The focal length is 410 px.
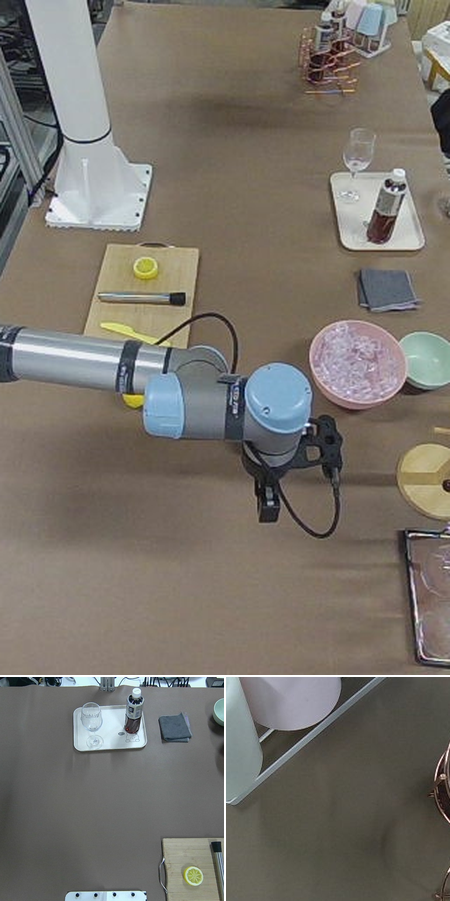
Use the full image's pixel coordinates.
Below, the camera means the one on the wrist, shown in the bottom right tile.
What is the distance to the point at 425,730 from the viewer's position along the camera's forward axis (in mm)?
370

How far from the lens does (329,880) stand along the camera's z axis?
0.360 m

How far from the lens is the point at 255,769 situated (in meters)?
0.299

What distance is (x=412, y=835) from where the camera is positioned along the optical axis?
357mm

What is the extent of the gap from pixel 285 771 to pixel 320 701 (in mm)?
108

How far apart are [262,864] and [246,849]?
2.0 centimetres

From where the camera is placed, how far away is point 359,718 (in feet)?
1.244

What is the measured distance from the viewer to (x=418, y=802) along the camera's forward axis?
36.1 centimetres

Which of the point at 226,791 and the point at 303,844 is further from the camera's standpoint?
the point at 303,844

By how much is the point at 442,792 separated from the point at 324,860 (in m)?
0.120

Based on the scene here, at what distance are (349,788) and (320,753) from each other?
42 mm

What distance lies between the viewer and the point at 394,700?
0.378 metres

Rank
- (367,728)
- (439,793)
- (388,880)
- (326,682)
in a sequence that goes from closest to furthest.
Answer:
(326,682) → (439,793) → (388,880) → (367,728)

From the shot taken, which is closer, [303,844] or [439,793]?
[439,793]

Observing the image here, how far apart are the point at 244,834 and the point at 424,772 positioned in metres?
0.171

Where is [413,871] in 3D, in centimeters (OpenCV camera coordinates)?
(6.7, 7.3, 35.2)

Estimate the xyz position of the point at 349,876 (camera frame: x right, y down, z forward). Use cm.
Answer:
(1.0, 7.8, 35.8)

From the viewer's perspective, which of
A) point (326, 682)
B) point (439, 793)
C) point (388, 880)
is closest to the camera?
point (326, 682)

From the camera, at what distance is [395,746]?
37.1cm

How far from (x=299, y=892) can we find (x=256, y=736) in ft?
0.482

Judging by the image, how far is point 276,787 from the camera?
379mm

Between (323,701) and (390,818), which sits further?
(390,818)

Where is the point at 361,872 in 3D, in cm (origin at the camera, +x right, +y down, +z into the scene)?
(2.1, 7.4, 35.7)
